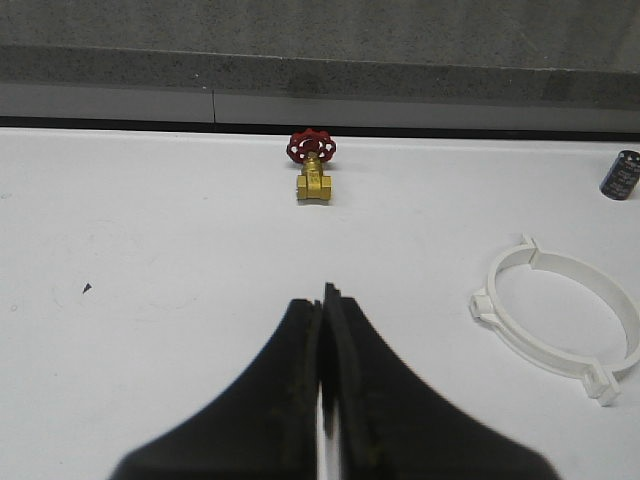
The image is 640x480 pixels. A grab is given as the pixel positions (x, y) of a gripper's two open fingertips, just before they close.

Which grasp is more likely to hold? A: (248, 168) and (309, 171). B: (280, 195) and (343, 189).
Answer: B

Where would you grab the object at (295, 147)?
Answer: [[279, 182], [338, 182]]

